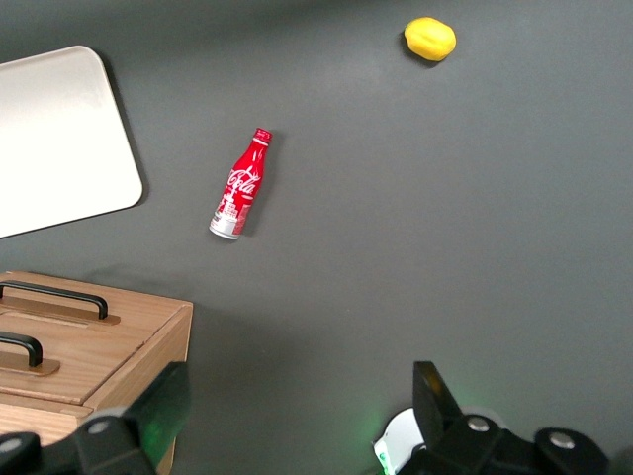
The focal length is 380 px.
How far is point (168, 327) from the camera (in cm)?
55.3
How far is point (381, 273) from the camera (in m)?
0.672
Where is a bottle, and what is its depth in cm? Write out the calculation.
Position in the image: (240, 185)
Edges: (222, 237), (265, 129)
Size in the image = sqrt((265 - 222)**2 + (237 - 129)**2) = 116 px
True size ~ 18.7 cm
Depth = focal length * true size / size in the image = 380 * 18.7 / 116 = 61.3 cm
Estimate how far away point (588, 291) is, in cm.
68.1
